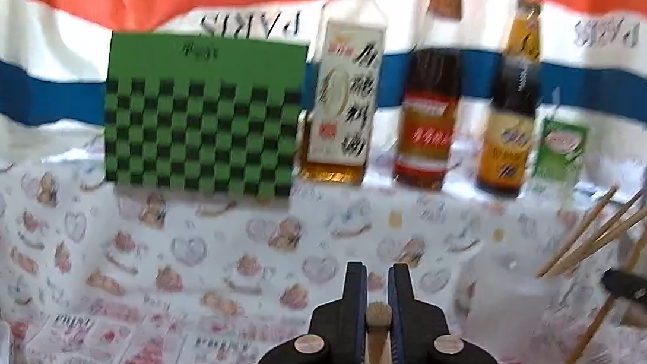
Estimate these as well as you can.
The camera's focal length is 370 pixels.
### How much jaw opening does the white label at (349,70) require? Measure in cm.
5.9 cm.

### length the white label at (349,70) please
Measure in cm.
13.9 cm.

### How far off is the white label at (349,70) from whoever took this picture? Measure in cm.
34.0 cm.

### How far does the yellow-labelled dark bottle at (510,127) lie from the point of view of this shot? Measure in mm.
392 mm.

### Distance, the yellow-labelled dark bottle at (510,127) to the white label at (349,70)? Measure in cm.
19.2 cm.

